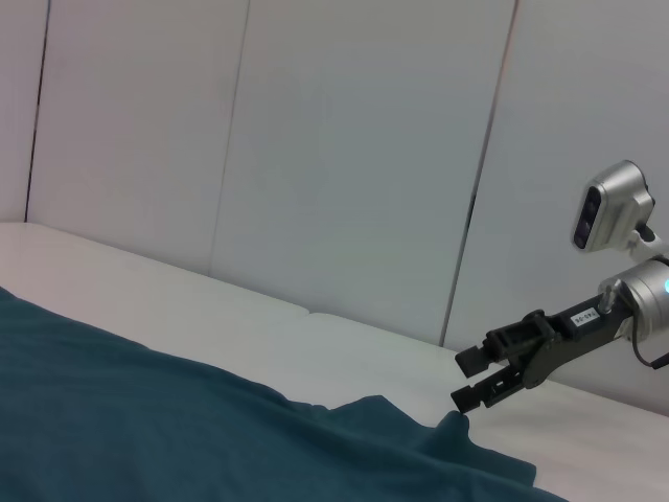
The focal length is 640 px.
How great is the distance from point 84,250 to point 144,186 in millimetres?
141

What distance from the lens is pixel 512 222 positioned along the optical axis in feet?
2.694

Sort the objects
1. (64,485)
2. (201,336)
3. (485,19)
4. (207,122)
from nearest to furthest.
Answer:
(64,485) → (201,336) → (485,19) → (207,122)

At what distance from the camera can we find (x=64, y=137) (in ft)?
3.675

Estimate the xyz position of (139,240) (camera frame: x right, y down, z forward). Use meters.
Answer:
(-0.317, -0.026, 1.076)

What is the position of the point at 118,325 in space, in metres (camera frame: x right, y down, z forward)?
(-0.226, 0.076, 0.691)

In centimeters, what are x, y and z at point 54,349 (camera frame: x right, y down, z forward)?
(-24.9, 8.6, 58.7)

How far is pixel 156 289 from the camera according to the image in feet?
2.864

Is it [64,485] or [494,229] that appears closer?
[64,485]

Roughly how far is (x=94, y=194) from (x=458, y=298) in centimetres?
65.0

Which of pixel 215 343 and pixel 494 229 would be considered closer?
pixel 215 343

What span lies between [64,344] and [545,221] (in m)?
0.572

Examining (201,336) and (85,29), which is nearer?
(201,336)

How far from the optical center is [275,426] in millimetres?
500

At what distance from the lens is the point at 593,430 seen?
2.157 ft

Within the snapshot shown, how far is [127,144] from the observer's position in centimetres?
106.9

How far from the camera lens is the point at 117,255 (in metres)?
1.036

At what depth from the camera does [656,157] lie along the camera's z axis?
749 millimetres

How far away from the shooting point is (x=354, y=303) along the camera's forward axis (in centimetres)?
92.0

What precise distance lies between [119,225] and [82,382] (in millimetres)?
604

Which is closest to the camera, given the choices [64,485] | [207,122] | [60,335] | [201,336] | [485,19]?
[64,485]

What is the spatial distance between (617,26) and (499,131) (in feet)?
0.574

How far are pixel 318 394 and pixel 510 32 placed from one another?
1.686 ft
